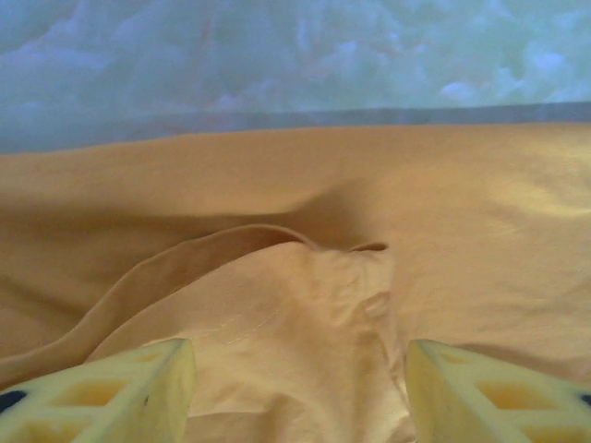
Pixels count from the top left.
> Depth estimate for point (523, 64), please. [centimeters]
approximately 14.5 centimeters
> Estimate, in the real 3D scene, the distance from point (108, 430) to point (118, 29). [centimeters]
approximately 11.5 centimeters
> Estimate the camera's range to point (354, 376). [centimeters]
approximately 15.7 centimeters
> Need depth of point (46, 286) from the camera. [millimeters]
approximately 127 millimeters
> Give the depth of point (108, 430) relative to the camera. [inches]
approximately 2.1 inches
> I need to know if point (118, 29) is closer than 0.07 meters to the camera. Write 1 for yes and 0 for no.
0
